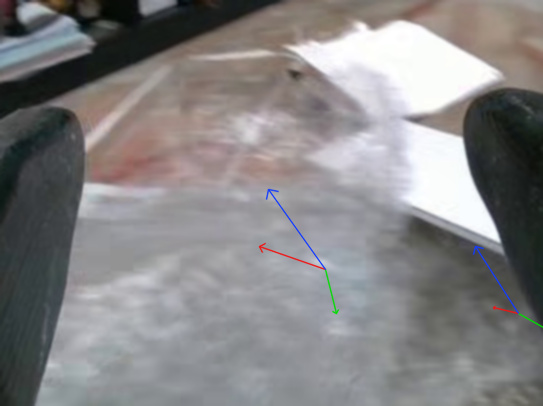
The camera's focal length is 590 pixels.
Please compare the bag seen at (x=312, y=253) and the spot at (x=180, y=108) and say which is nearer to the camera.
It's the bag seen at (x=312, y=253).
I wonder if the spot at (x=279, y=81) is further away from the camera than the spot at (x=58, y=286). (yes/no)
yes
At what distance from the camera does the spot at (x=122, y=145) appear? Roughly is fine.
I'd say 38 centimetres.
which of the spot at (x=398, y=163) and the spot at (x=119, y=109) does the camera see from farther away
I'd go with the spot at (x=119, y=109).
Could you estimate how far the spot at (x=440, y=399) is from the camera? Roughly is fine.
The spot at (x=440, y=399) sits about 19 centimetres away.
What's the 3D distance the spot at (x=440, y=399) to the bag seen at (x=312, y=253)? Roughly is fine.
~8 centimetres
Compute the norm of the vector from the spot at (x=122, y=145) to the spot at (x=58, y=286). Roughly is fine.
My estimate is 31 centimetres.
